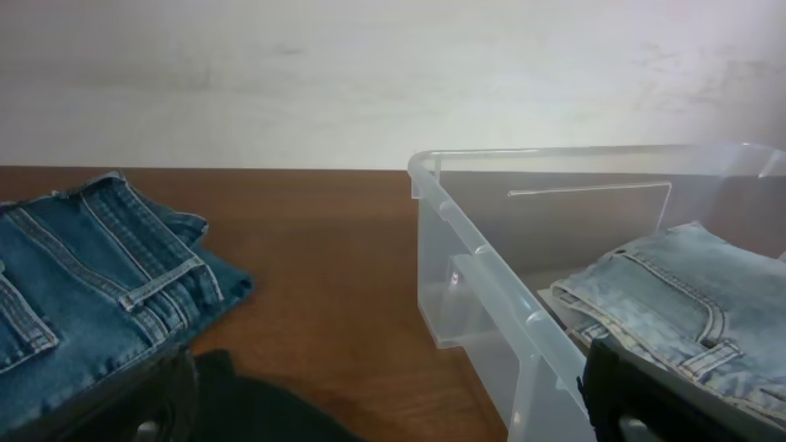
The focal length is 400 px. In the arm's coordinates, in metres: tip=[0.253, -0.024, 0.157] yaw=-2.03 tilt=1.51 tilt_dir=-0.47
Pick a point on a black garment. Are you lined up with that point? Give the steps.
Black garment: at (257, 411)
Where the gripper would land, going straight down: below the picture
Offset right in the picture ≈ -0.075 m
Offset up in the picture ≈ 0.096 m
Picture right, in the arm's axes = (cos(yaw), sin(yaw)) = (cos(-2.03), sin(-2.03)) = (-0.443, -0.896)
Picture up, in the arm's axes = (-sin(yaw), cos(yaw)) = (0.896, -0.443)
Move = offset right · picture right + offset up · picture up = -0.075 · (-0.443, -0.896) + 0.096 · (0.896, -0.443) = (0.119, 0.025) m
New position = tip + move = (0.253, -0.024) + (0.119, 0.025) = (0.372, 0.001) m
Distance to move = √(0.119² + 0.025²) = 0.122 m
Lined up (within 0.02 m)? 0.122 ≥ 0.02, so no
